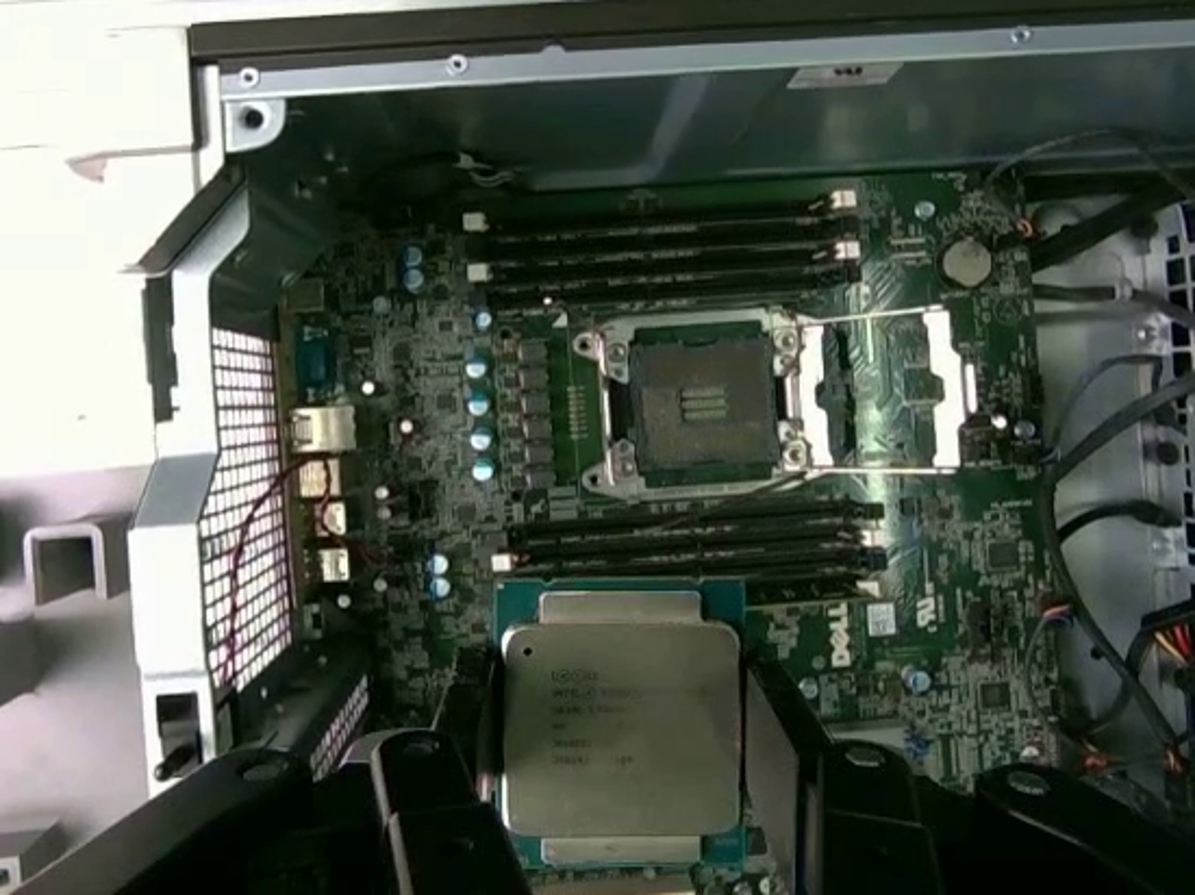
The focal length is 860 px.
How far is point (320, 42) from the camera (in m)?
0.202
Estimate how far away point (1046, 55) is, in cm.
20.9
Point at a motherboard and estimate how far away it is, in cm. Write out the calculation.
Position in the image: (759, 385)
Endpoints: (296, 504), (1035, 477)
Size in the image = sqrt((1035 - 296)^2 + (504 - 477)^2) = 739 px
True size ≈ 30.0 cm
Depth = focal length * true size / size in the image = 860 * 30.0 / 739 = 34.9 cm
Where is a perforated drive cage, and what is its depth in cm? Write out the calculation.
Position in the image: (253, 450)
Endpoints: (234, 332), (251, 681)
Size in the image = sqrt((251 - 234)^2 + (681 - 332)^2) = 349 px
True size ≈ 11.2 cm
Depth = focal length * true size / size in the image = 860 * 11.2 / 349 = 27.6 cm
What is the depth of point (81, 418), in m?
0.364
